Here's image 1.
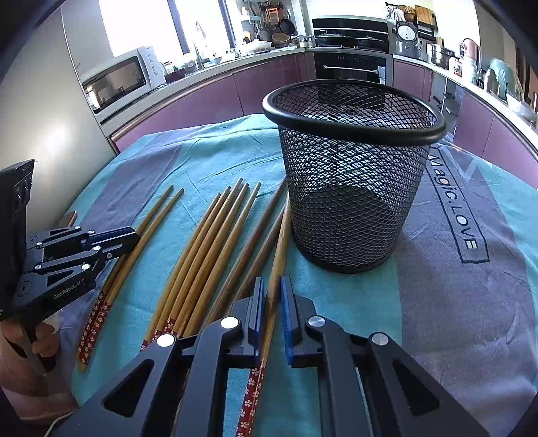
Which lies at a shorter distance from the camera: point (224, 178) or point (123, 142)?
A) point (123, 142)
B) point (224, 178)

B

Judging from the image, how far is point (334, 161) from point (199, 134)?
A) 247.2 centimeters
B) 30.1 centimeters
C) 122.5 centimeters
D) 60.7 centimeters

B

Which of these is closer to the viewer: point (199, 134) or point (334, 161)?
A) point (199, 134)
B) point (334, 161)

B

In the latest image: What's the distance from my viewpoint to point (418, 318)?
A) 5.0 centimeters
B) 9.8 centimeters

B

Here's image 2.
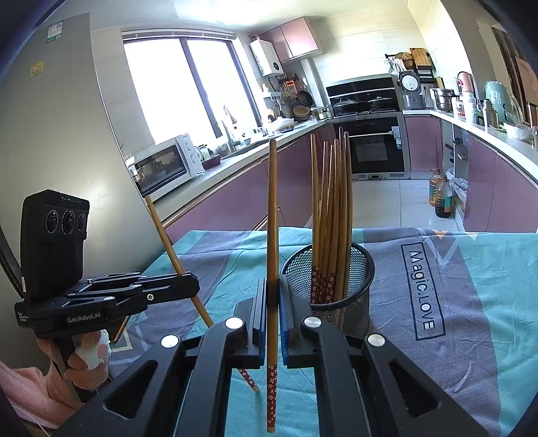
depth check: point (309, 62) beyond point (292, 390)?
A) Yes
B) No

A

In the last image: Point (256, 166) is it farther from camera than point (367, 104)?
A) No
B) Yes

A

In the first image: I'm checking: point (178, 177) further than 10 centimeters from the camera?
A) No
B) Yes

B

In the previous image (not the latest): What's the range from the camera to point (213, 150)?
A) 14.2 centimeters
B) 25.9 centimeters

B

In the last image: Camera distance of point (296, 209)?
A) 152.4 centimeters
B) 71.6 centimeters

A

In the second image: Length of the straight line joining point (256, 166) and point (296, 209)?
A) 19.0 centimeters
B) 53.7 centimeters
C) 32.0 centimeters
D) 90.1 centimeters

B

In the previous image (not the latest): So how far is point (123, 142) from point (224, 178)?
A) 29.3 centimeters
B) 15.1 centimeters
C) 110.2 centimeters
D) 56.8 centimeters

D

